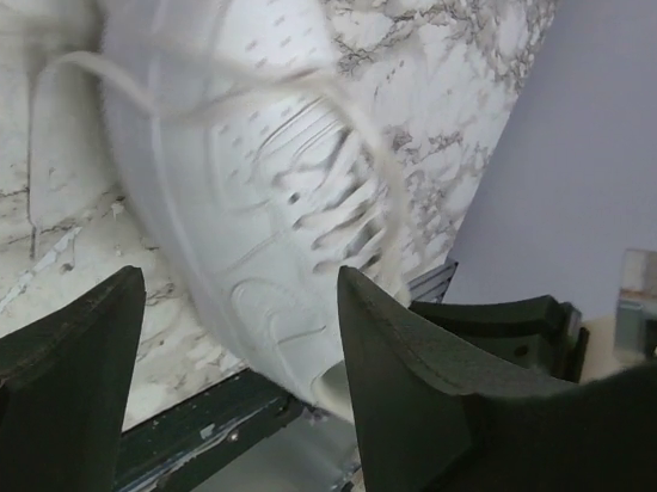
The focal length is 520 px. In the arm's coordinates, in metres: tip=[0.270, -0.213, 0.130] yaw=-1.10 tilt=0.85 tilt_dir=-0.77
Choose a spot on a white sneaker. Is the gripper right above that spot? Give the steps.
White sneaker: at (261, 170)
Spot straight below the gripper: (36, 143)
Offset right in the picture: about 0.050 m
Offset up in the picture: about -0.003 m
Picture right, in the arm's axes = (cos(yaw), sin(yaw)) = (cos(-1.10), sin(-1.10)) = (0.454, -0.891)
Picture up, in the arm's axes = (-sin(yaw), cos(yaw)) = (0.891, 0.454)
Move = offset right * picture right + offset up * picture up = 0.050 * (0.454, -0.891) + (-0.003) * (0.891, 0.454) = (0.020, -0.046) m
Goal = tip + move = (0.270, -0.213) + (0.020, -0.046) = (0.290, -0.259) m
Length of the move = sqrt(0.020^2 + (-0.046)^2) = 0.050 m
Lined up (within 0.02 m)? 0.050 >= 0.02, so no
